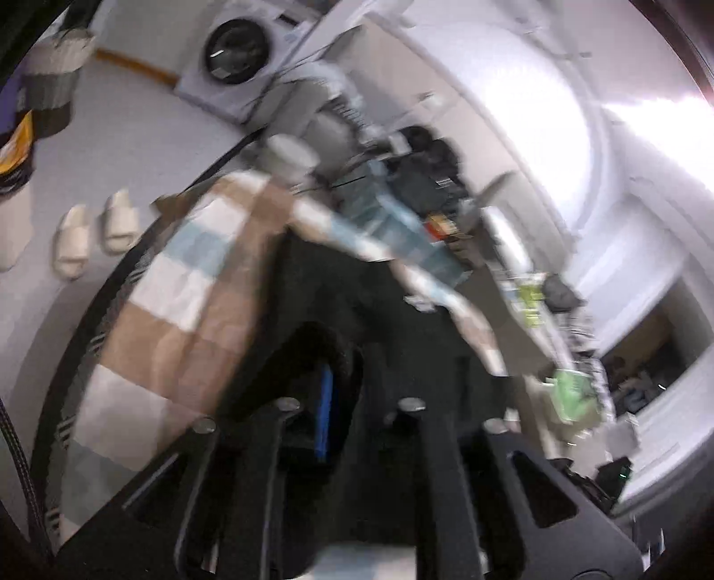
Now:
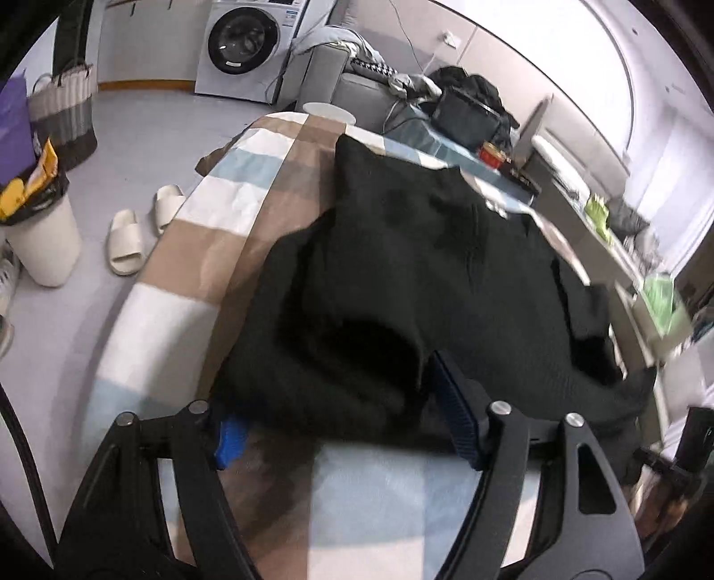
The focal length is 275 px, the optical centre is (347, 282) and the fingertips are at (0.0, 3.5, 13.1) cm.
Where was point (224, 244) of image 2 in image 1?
[171, 338]
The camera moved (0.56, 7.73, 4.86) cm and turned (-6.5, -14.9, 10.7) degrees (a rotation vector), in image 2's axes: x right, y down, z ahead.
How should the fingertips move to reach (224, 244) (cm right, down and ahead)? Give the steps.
In image 1: (171, 338)
Lens distortion: too large to triangulate
Depth ≈ 19.8 cm
Right of the camera ≈ -9.6 cm
Down from the camera ≈ -2.9 cm
From the fingertips = (right, down, depth) - fingertips = (-9.6, -2.9, 19.8) - (0.0, 3.5, 13.1) = (-9.6, -6.4, 6.7) cm
Is that point where the fingertips would close? no
